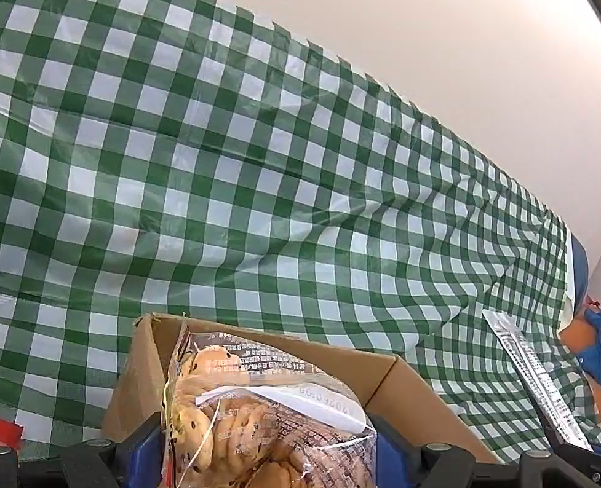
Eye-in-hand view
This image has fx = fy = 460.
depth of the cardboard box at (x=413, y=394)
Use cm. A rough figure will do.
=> 44 cm
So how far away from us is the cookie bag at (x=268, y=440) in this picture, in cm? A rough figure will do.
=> 12 cm
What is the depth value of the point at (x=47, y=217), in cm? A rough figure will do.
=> 44 cm
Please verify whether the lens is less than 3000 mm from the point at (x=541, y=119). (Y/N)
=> Y
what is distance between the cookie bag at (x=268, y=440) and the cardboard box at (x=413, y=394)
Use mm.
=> 353 mm
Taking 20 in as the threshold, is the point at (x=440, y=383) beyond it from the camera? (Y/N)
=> Y
